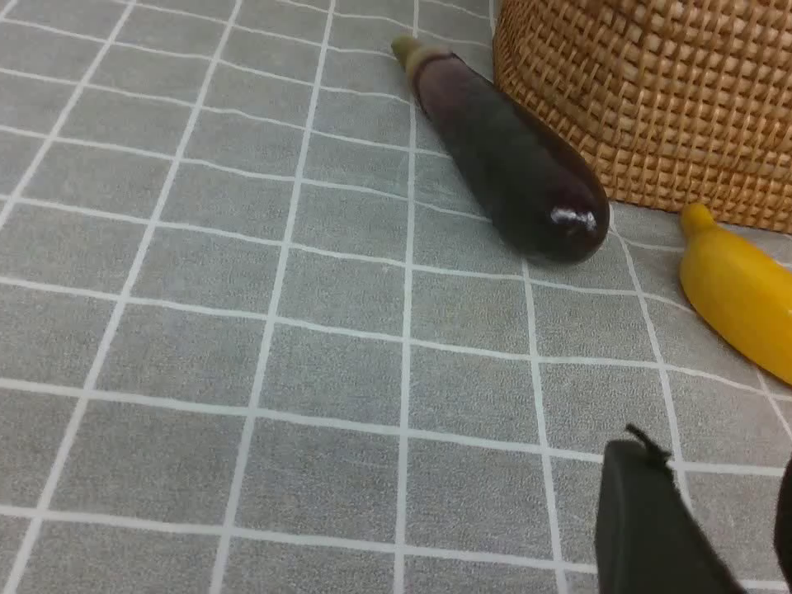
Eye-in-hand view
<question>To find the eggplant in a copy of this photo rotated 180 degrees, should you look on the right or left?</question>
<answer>left</answer>
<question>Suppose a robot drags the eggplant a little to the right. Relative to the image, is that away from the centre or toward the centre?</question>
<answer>away from the centre</answer>
